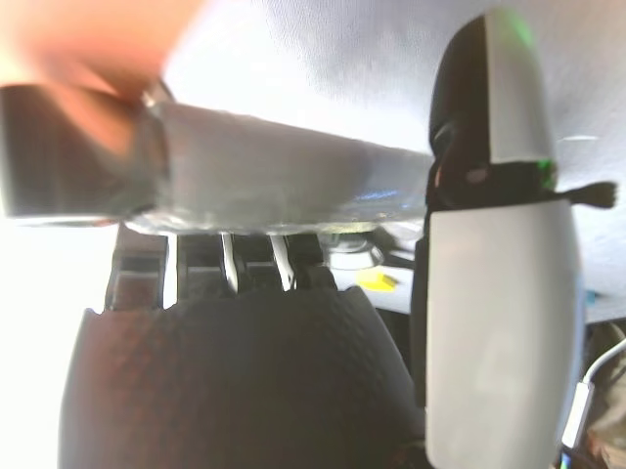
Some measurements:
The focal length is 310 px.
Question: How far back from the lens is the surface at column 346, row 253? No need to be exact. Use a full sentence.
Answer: Along the camera's viewing axis, the surface at column 346, row 253 is 16 in out.

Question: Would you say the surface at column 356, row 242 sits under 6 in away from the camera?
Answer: No

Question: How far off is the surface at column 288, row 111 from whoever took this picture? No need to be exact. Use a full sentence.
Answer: The camera is separated from the surface at column 288, row 111 by 8 in.

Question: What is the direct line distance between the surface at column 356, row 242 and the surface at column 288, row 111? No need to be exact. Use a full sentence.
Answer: distance from the surface at column 356, row 242 to the surface at column 288, row 111 is roughly 8 in

